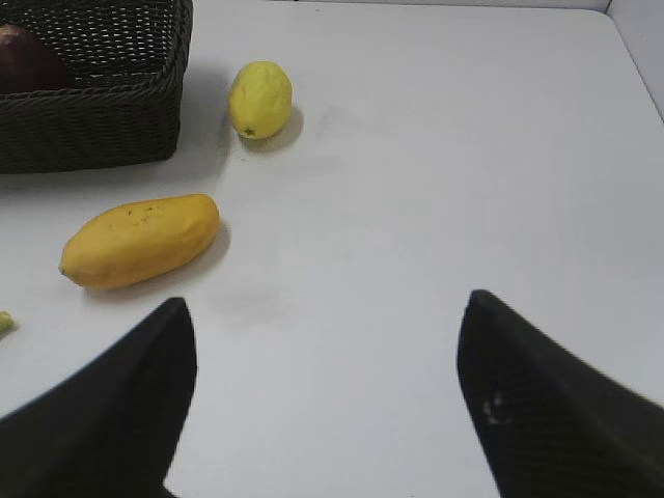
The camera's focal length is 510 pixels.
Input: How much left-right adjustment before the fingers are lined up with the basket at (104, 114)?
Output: left by 17.6 cm
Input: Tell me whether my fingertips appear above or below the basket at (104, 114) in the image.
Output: below
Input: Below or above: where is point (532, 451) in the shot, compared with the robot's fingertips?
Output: below
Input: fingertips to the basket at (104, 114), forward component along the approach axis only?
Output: around 32.3 cm
